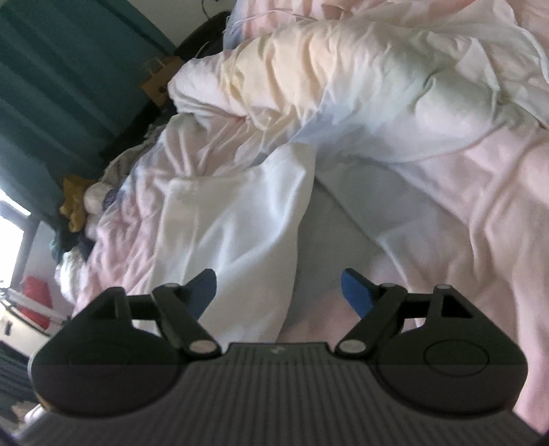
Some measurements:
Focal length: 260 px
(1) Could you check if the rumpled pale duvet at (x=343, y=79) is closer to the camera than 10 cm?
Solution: No
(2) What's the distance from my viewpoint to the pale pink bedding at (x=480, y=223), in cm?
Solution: 14.8 cm
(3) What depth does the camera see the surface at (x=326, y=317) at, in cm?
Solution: 19.5 cm
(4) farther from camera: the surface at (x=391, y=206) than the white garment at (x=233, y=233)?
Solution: No
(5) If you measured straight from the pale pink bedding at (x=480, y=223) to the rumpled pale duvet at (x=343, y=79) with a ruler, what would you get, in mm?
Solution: 210 mm
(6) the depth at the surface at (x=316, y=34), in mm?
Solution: 255 mm
